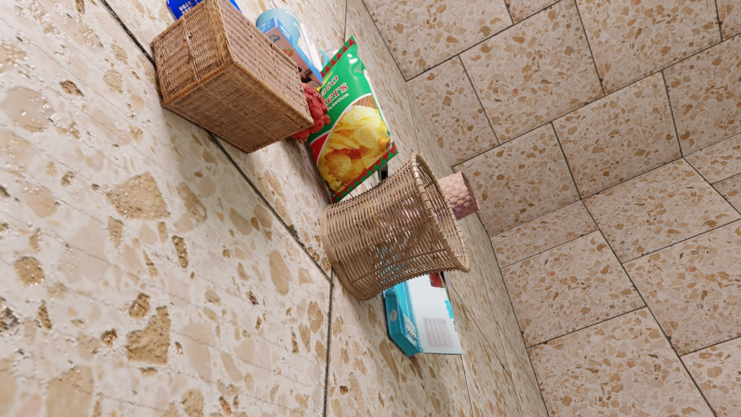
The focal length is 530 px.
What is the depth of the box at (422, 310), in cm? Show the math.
Edges: (417, 276), (435, 353)
Real size ≈ 16.6 cm
Size in the image = √((435 - 417)² + (353 - 276)²) = 79 px
Distance from the camera = focal length × real size / size in the image = 530 × 16.6 / 79 = 111.4 cm
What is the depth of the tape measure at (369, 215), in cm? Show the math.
Edges: (366, 202), (371, 230)
Real size ≈ 6.2 cm
Size in the image = √((371 - 366)² + (230 - 202)²) = 28 px
Distance from the camera = focal length × real size / size in the image = 530 × 6.2 / 28 = 117.4 cm
